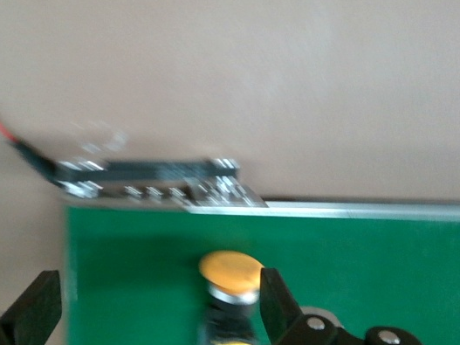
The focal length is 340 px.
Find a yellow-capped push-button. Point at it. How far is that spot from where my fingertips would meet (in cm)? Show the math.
Where the fingertips would meet: at (162, 276), depth ≈ 16.4 cm
Yellow-capped push-button: at (230, 286), depth ≈ 21.5 cm
Ahead = object depth − fingertip depth = 21.5 − 16.4 = 5.1 cm
Right of the fingertips ≈ 4.0 cm
Down from the fingertips ≈ 2.5 cm
Total distance = √(ahead² + right² + down²) = √(5.1² + 4.0² + 2.5²) = 6.9 cm
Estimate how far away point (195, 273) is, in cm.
22.6
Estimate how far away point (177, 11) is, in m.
0.269
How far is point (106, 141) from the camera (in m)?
0.279
